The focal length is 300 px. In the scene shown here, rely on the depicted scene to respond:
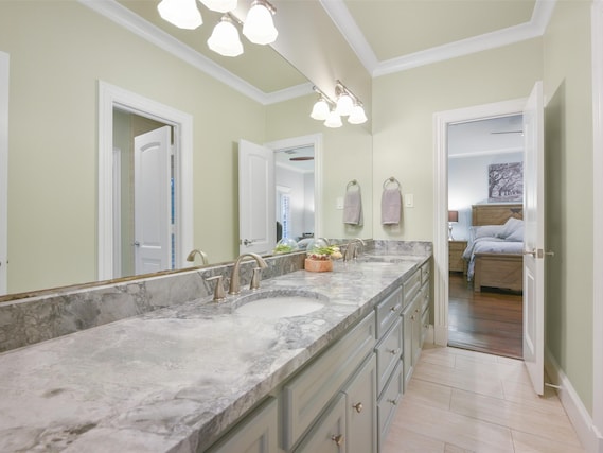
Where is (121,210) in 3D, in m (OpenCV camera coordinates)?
(-0.52, -0.05, 0.85)

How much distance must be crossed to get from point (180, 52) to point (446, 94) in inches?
93.4

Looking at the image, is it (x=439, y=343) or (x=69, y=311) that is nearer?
(x=69, y=311)

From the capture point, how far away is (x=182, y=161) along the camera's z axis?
109 centimetres

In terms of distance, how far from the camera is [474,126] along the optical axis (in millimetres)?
4599

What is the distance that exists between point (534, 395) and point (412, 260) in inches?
42.3

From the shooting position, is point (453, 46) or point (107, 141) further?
point (453, 46)

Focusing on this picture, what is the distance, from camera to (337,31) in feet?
7.29

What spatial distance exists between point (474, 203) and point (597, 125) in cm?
566

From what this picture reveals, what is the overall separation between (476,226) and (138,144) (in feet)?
22.2

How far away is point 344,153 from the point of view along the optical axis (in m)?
2.29

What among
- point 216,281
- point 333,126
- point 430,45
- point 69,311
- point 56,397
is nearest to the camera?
point 56,397

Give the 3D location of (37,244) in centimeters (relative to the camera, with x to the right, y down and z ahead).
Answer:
(-61, 4, 68)

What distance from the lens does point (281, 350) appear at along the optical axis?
0.66 metres

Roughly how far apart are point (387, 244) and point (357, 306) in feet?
6.41

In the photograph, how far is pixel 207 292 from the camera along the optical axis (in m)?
1.14

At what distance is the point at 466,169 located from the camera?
21.4ft

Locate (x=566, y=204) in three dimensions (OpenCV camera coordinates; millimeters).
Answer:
(1548, -130, 1782)

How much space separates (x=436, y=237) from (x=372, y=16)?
180 cm

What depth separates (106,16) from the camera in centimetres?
81

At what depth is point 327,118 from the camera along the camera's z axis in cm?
204

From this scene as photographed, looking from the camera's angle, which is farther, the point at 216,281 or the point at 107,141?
the point at 216,281

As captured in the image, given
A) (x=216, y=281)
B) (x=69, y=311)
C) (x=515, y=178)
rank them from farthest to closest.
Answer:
(x=515, y=178), (x=216, y=281), (x=69, y=311)
